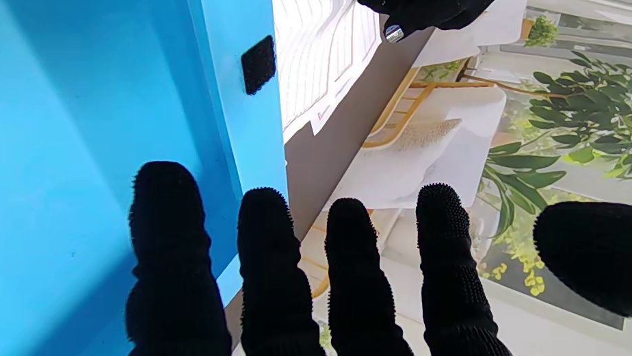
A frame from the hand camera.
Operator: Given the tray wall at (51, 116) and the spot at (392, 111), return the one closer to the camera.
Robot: tray wall at (51, 116)
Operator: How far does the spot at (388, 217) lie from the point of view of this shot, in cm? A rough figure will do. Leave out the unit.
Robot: 55
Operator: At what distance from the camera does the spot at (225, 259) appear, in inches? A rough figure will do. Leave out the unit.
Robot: 10
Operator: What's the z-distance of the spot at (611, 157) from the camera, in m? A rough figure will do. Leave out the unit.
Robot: 0.54
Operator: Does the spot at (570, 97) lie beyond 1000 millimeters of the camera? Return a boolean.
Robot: False
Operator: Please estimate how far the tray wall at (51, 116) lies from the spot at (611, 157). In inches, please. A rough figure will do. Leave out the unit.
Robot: 27
